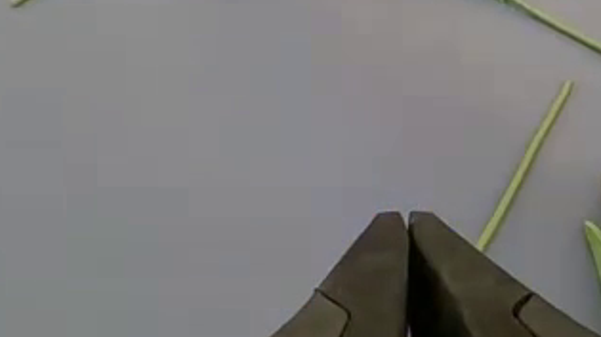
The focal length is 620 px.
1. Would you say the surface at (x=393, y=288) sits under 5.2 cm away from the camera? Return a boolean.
False
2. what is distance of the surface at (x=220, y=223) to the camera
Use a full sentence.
The depth of the surface at (x=220, y=223) is 0.302 m.
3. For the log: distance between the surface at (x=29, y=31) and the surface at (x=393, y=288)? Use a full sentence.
The actual distance between the surface at (x=29, y=31) and the surface at (x=393, y=288) is close to 0.394 m.
